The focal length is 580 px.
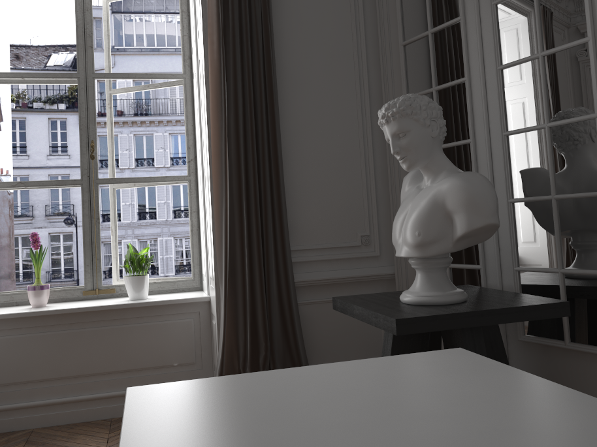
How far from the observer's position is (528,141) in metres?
2.76

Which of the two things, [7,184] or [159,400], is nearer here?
[159,400]

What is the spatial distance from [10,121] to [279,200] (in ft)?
14.3

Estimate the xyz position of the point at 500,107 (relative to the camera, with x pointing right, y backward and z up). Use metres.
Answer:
(1.00, -2.86, 0.58)

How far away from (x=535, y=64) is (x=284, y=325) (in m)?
1.94

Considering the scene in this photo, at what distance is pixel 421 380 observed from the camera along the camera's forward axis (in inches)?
53.0

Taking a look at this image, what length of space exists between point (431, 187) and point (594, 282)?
2.67ft

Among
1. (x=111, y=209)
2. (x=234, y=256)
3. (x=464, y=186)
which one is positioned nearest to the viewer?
(x=464, y=186)

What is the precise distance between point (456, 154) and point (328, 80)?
98cm

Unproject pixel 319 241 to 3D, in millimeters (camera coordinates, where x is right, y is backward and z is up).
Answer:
(127, -3598, -112)

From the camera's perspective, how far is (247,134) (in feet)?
11.1

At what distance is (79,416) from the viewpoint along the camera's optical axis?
3542mm

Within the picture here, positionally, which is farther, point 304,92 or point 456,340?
point 304,92

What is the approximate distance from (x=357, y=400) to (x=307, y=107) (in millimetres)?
2615

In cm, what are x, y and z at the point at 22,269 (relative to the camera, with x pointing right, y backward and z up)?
(-304, -634, -50)

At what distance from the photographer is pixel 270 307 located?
10.9ft

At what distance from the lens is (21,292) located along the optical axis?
3.78 m

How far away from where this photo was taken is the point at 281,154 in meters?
3.49

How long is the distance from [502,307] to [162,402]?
1.50 m

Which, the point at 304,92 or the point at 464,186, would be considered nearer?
the point at 464,186

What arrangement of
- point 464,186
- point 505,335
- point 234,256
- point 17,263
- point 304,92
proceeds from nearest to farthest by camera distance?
point 464,186 < point 505,335 < point 234,256 < point 304,92 < point 17,263

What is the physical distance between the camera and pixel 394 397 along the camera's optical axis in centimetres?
123

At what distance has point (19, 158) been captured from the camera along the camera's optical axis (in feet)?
20.8
